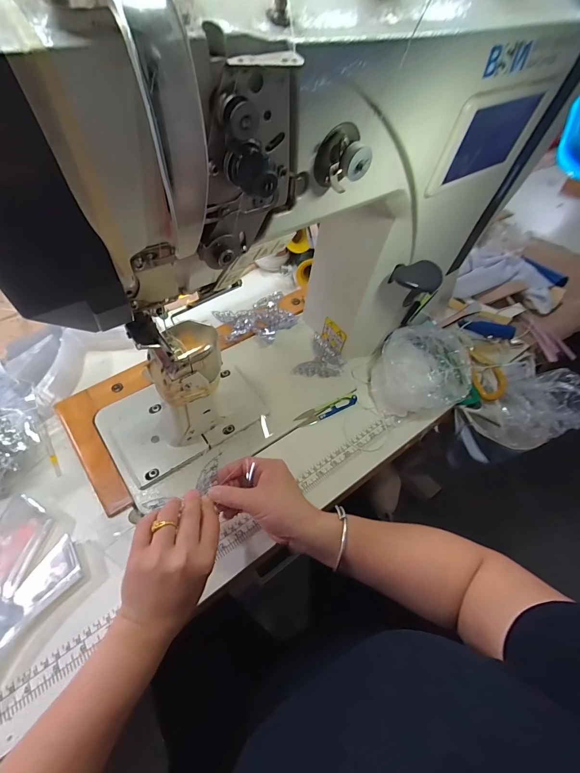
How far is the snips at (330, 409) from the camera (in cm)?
53.3
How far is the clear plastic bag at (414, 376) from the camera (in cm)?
53.2
